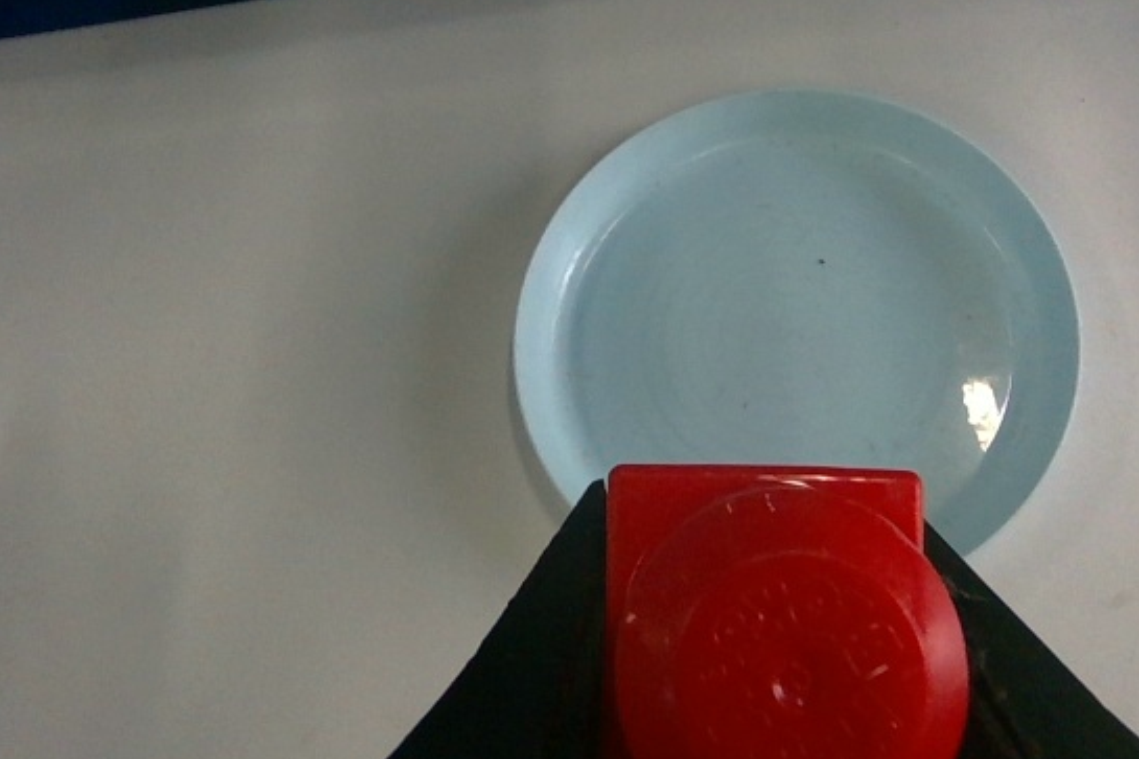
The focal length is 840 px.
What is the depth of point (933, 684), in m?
0.062
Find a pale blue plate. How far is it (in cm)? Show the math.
Pixel: (805, 279)
Edge pixels: (527, 274), (1076, 342)
Apparent size = sqrt((1076 - 527)^2 + (342 - 274)^2) = 553 px
Actual size: about 18.6 cm
Distance from the camera = focal length * actual size / apparent size = 840 * 18.6 / 553 = 28.3 cm
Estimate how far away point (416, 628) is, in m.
0.268
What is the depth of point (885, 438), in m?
0.271
